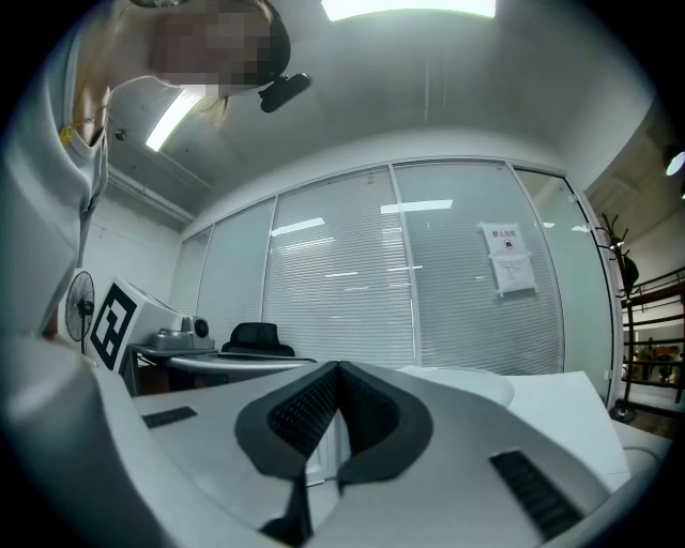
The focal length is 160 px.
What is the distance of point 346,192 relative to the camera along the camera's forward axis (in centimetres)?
120.8

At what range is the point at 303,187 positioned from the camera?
1364 millimetres

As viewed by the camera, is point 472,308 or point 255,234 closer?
point 472,308

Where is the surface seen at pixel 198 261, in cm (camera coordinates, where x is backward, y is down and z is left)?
(-164.6, -25.6, 179.8)

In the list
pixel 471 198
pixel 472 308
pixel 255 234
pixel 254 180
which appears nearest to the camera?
pixel 472 308

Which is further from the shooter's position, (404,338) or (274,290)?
(274,290)

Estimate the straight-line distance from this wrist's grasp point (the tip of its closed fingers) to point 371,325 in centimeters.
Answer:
84.1

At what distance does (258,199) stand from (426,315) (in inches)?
72.98

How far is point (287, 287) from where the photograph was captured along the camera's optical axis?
1.135 meters

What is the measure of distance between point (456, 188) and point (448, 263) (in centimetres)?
61.3

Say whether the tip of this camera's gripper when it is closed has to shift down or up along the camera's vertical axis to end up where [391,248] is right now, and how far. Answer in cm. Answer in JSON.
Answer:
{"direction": "up", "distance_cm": 26.1}

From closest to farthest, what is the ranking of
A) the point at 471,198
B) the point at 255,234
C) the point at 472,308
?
the point at 472,308, the point at 471,198, the point at 255,234

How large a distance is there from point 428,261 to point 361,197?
0.688 metres

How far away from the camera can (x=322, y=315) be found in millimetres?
1006

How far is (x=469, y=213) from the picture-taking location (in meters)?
0.882

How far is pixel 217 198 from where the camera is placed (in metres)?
1.879

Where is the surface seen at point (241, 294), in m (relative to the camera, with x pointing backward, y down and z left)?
(-1.259, 0.110, 0.858)

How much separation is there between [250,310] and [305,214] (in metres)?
0.895

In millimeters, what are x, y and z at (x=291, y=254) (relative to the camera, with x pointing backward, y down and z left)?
(-1199, -212, 382)

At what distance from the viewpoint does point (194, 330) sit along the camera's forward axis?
0.120 m

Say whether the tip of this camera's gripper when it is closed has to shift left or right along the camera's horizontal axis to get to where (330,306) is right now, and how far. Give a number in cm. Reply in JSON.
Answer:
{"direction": "left", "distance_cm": 6.6}

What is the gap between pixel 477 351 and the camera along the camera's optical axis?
0.696 metres

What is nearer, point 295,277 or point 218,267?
point 295,277

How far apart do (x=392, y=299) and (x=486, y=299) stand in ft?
1.835

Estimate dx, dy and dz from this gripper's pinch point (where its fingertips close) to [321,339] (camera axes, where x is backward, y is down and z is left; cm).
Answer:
(-86.1, 30.4, 11.8)

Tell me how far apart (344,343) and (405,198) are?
1.065m

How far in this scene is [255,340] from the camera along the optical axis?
0.944 metres
